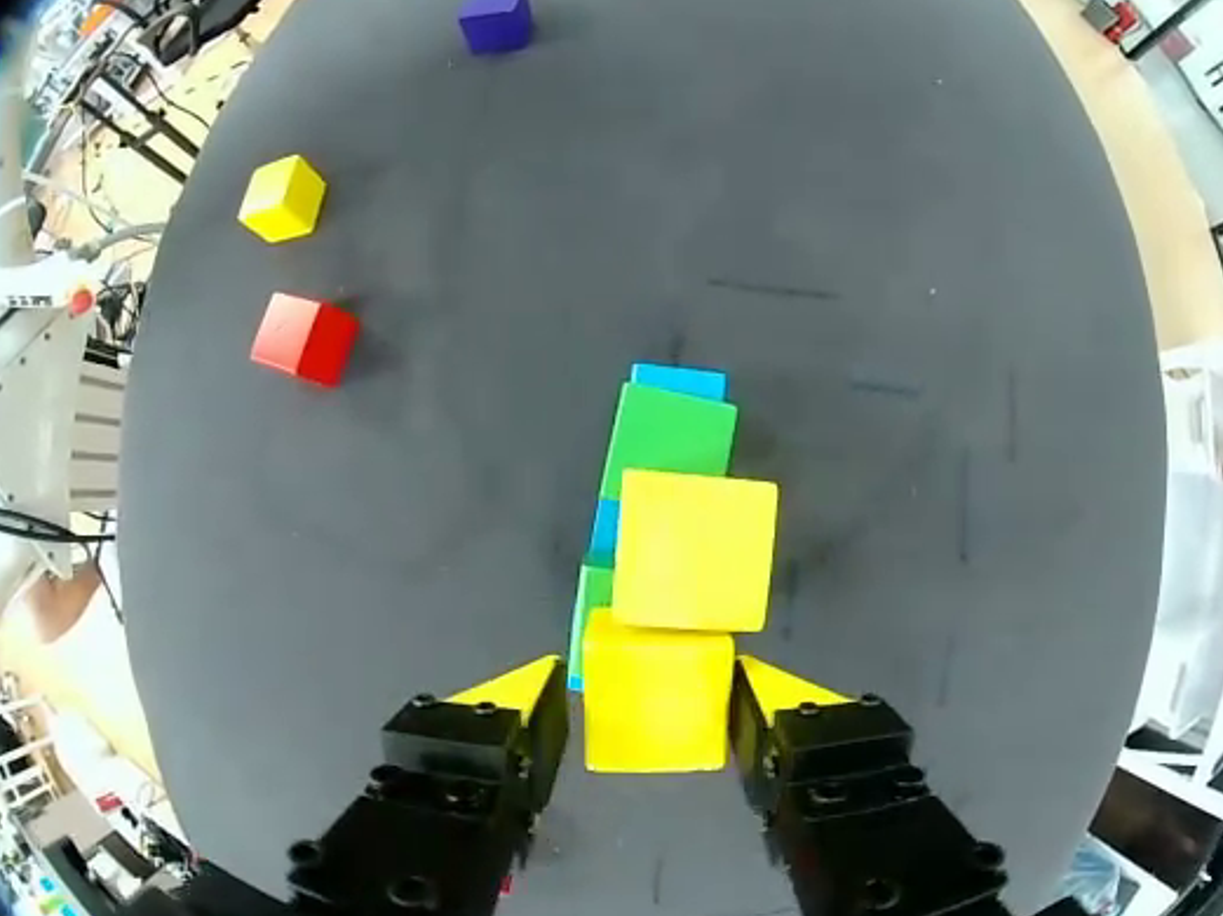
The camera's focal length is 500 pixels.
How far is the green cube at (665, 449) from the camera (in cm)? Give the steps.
Physical size ≈ 3.0 cm
Edges: (610, 438), (727, 462)
Size in pixels = √((727 - 610)² + (462 - 438)²) = 119 px
Depth = focal length × physical size / size in pixels = 500 × 3.0 / 119 = 12.6 cm
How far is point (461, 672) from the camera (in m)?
0.173
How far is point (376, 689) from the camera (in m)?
0.171
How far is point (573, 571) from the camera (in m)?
0.177
